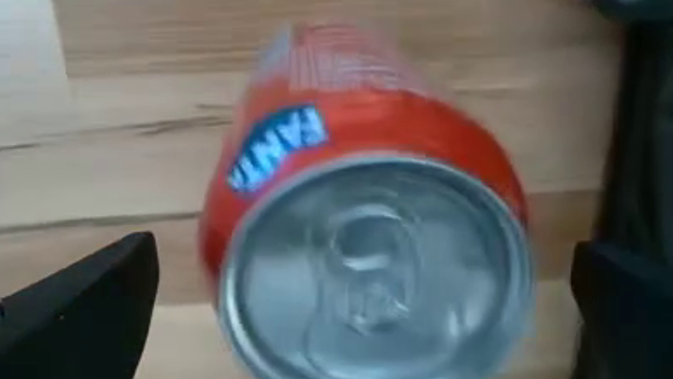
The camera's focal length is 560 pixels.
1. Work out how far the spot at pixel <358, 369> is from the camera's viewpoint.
Estimated at 106 mm.
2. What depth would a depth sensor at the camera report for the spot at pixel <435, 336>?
It's 105 mm away.
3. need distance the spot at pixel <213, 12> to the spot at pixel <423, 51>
~77 mm
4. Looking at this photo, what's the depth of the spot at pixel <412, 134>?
About 95 mm from the camera.
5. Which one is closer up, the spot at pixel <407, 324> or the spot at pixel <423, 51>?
The spot at pixel <407, 324>, I think.
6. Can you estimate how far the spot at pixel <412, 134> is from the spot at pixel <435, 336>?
That's roughly 38 mm.
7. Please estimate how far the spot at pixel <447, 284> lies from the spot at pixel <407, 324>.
Roughly 11 mm.
